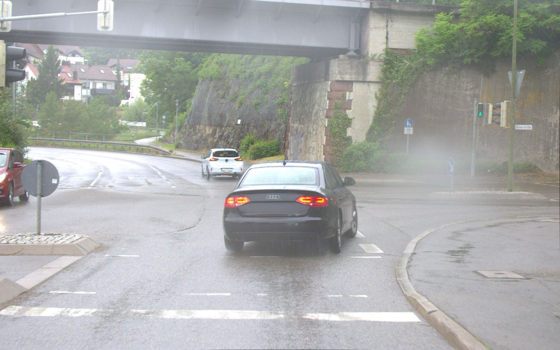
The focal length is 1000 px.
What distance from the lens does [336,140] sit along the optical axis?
4810cm

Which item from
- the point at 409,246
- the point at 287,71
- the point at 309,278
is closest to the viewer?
the point at 309,278

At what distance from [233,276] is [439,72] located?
3588 centimetres

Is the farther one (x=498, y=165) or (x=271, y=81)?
(x=271, y=81)

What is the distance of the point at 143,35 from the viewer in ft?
153

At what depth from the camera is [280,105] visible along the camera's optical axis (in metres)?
65.9

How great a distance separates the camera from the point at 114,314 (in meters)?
9.34

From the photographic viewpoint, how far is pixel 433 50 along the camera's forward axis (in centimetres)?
4613

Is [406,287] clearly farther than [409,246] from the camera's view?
No

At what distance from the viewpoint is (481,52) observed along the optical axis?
44.9 meters

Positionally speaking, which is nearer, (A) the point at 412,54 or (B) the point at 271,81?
(A) the point at 412,54

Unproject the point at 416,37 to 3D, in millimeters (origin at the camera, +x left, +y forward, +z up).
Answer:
(-6722, 48353, 6424)

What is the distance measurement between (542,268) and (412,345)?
5.53 m

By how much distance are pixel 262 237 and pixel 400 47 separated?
3538 cm

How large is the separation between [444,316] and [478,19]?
124ft

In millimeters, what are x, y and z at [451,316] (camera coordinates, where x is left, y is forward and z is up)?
(-1580, 9120, -1316)

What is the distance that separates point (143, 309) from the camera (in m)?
9.86

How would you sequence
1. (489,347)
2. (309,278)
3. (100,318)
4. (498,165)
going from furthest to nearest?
(498,165) → (309,278) → (100,318) → (489,347)

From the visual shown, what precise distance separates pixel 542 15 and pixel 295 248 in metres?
31.9

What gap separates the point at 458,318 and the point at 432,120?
38.2m

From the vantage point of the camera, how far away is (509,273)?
12.8m

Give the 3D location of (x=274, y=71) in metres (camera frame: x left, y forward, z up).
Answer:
(0.23, 68.87, 6.87)

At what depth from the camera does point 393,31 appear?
4813 cm
